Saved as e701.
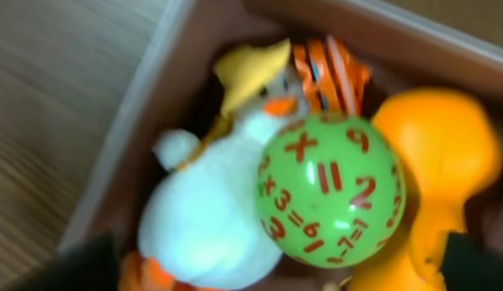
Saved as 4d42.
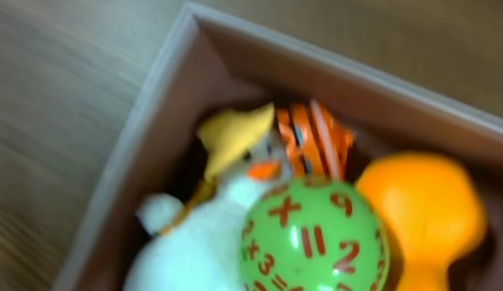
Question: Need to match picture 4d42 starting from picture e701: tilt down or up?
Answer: Up

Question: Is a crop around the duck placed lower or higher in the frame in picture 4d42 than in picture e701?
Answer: Lower

